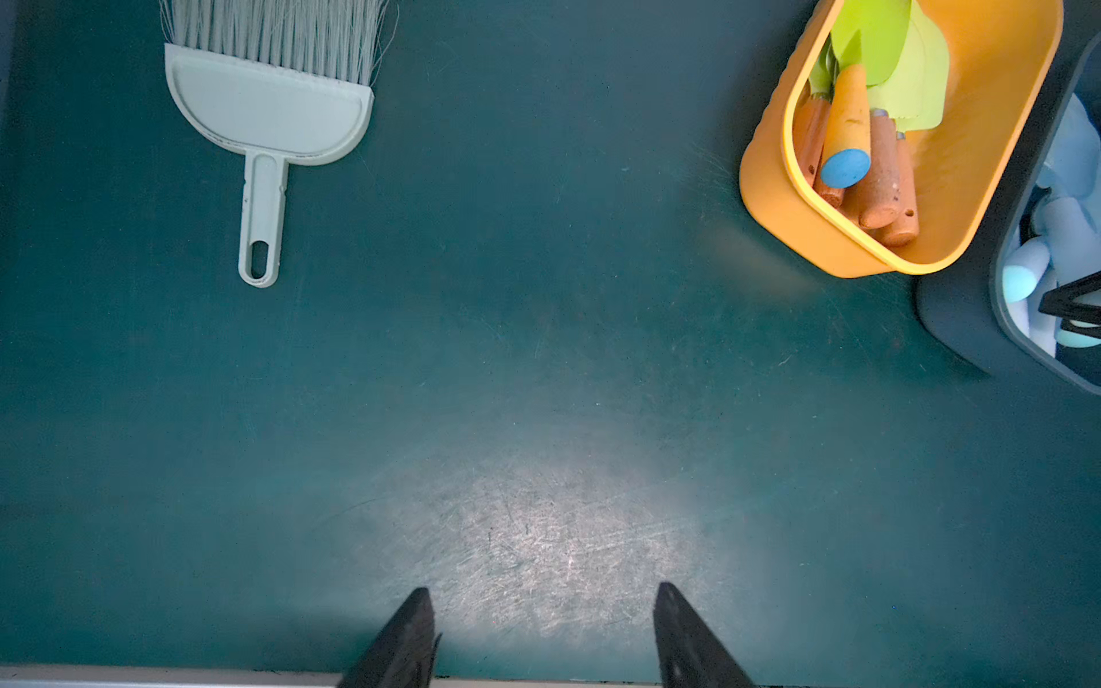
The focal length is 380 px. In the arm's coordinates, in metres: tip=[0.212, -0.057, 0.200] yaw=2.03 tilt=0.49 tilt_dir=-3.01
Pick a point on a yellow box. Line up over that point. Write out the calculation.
Yellow box: at (775, 197)
Going straight down, the gripper lands at: (501, 435)
Offset right in the image ≈ 0.192 m
Offset up in the image ≈ 0.159 m
Image right, in the arm's axes = (cos(yaw), sin(yaw)) = (cos(2.03), sin(2.03)) = (-0.443, 0.896)
Image up, in the arm's axes = (-sin(yaw), cos(yaw)) = (-0.896, -0.443)
Move = offset right * image right + offset up * image up = 0.192 * (-0.443, 0.896) + 0.159 * (-0.896, -0.443) = (-0.228, 0.102) m
New position = tip + move = (0.212, -0.057) + (-0.228, 0.102) = (-0.016, 0.045) m
Distance to move = sqrt((-0.228)^2 + 0.102^2) = 0.250 m
Lined up already (within 0.02 m)? 0.250 >= 0.02, so no
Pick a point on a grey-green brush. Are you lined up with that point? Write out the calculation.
Grey-green brush: at (267, 108)
Going straight down, the gripper lands at: (501, 435)
Offset right in the image ≈ -0.148 m
Offset up in the image ≈ 0.205 m
Image right, in the arm's axes = (cos(yaw), sin(yaw)) = (cos(2.03), sin(2.03)) = (-0.443, 0.896)
Image up, in the arm's axes = (-sin(yaw), cos(yaw)) = (-0.896, -0.443)
Move = offset right * image right + offset up * image up = -0.148 * (-0.443, 0.896) + 0.205 * (-0.896, -0.443) = (-0.118, -0.223) m
New position = tip + move = (0.212, -0.057) + (-0.118, -0.223) = (0.094, -0.280) m
Distance to move = sqrt((-0.118)^2 + (-0.223)^2) = 0.252 m
Lined up (within 0.02 m)? 0.252 >= 0.02, so no
